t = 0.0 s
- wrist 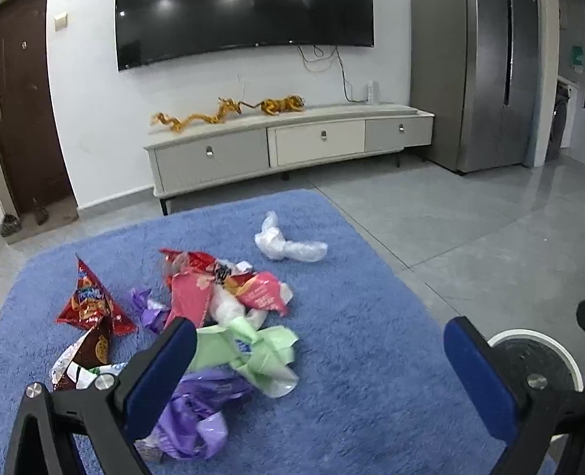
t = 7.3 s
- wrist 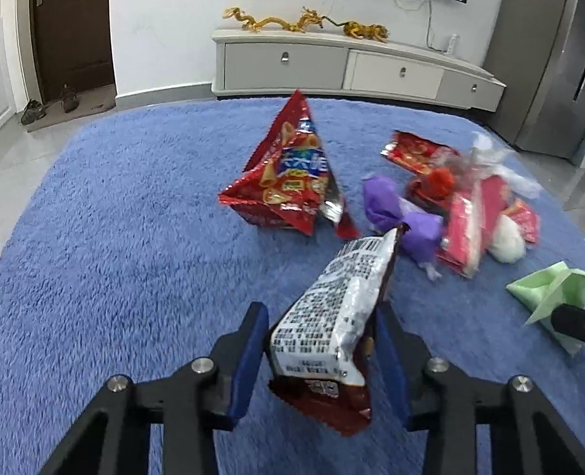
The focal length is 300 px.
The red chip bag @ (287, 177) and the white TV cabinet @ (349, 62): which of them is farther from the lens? The white TV cabinet is further away.
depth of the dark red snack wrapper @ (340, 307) Somewhere near 105 millimeters.
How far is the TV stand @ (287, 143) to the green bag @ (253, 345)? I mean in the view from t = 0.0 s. About 1458 millimeters, straight-line.
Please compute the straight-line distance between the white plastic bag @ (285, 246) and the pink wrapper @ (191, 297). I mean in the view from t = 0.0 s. 131 millimeters or so.
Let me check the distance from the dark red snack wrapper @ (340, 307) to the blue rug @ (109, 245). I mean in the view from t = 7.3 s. Just about 165 millimeters.
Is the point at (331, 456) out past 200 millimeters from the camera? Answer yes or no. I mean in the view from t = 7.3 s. no
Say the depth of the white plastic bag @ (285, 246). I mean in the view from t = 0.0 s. About 339 millimeters from the camera.
